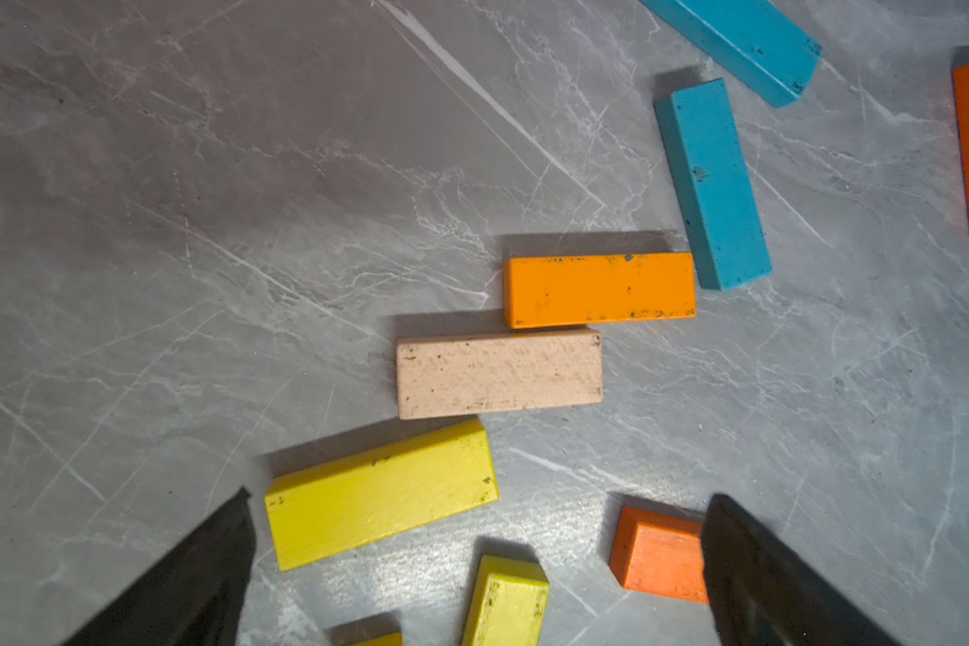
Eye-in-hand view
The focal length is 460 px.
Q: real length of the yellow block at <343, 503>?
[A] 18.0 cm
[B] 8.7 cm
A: B
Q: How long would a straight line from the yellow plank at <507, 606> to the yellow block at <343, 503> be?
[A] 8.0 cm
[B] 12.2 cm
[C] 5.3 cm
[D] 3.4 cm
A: A
